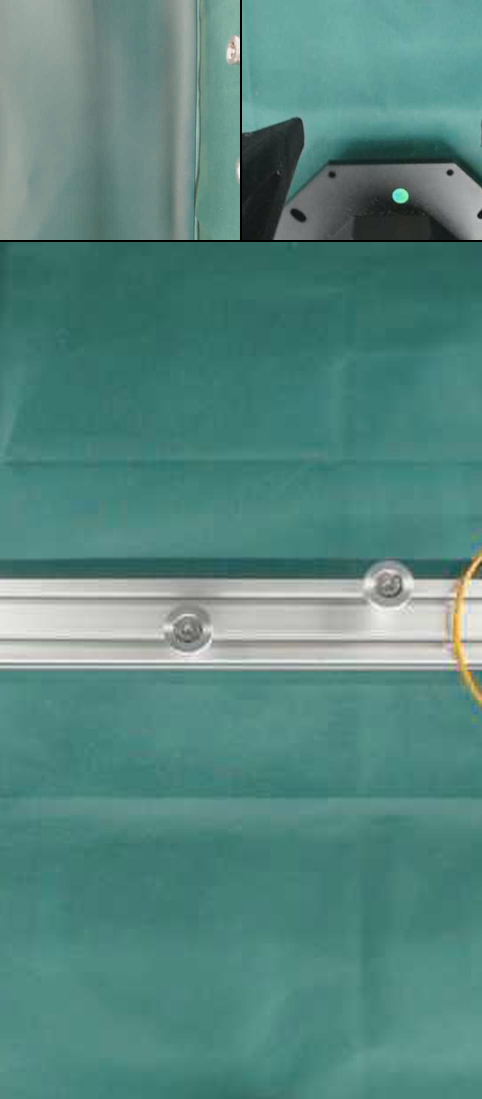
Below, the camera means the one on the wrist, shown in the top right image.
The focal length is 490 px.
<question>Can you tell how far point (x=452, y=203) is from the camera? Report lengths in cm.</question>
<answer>38.8 centimetres.</answer>
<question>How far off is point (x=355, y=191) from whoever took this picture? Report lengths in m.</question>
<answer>0.387 metres.</answer>
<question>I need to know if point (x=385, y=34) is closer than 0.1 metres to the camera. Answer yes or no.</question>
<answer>No.</answer>
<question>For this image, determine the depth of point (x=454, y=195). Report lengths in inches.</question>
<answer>15.1 inches.</answer>
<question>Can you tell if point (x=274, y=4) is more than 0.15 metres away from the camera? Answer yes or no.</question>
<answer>Yes.</answer>
